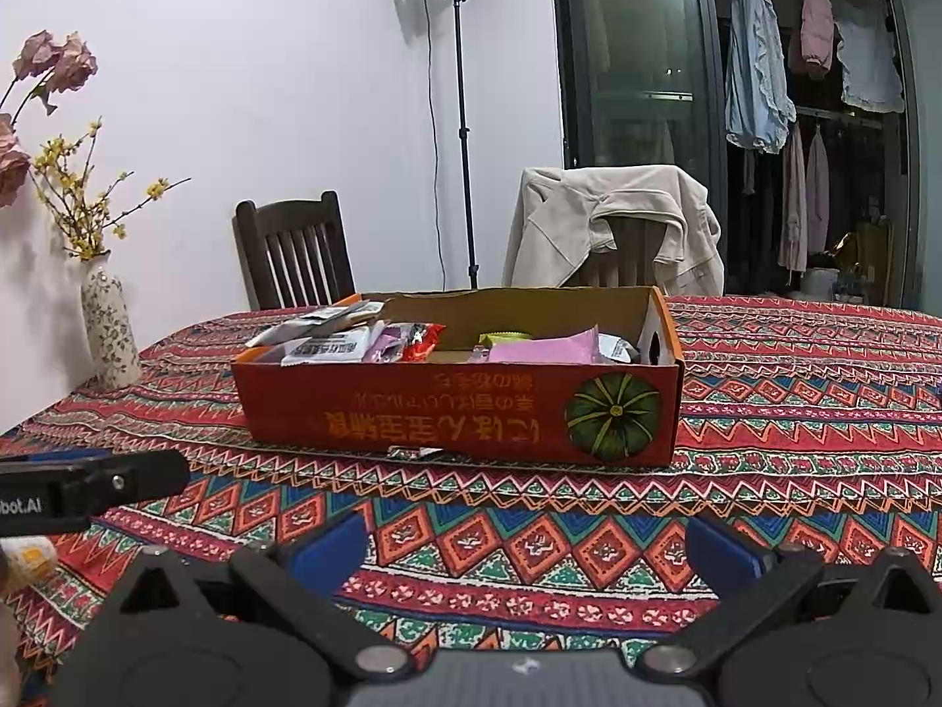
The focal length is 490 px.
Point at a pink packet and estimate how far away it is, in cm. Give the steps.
Pixel: (579, 348)
Edges: (489, 355), (598, 344)
Span in pixels = √((598 − 489)² + (355 − 344)²) = 110 px
Real span ≈ 7.8 cm
Distance from the camera = focal length × real span ÷ span in pixels = 490 × 7.8 ÷ 110 = 34.7 cm
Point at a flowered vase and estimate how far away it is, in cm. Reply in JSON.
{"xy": [115, 354], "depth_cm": 49.5}
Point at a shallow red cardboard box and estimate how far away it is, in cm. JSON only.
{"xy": [532, 413], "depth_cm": 29.9}
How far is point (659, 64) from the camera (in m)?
1.708
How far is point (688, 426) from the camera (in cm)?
35.1
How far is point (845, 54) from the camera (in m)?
1.844
